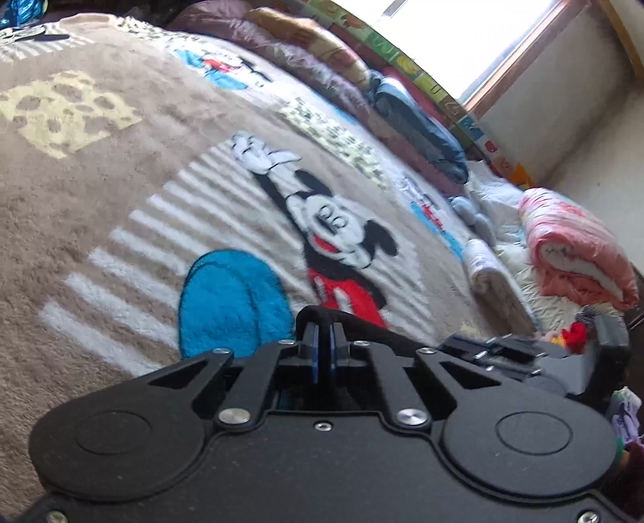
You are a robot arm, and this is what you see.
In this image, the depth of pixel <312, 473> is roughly 4.4 cm.
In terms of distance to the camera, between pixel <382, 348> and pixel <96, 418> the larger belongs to pixel <382, 348>.
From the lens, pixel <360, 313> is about 24.2 cm away.
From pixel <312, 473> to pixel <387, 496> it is 1.4 cm.
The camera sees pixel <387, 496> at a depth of 3.8 cm.
